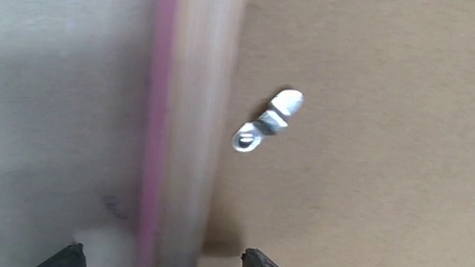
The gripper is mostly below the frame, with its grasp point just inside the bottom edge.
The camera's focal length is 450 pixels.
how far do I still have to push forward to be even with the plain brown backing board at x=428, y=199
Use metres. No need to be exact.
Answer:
Still 0.04 metres.
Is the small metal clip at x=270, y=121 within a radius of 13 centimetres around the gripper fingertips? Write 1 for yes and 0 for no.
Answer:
1
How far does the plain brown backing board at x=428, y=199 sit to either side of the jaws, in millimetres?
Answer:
Just about 109 millimetres to the right.
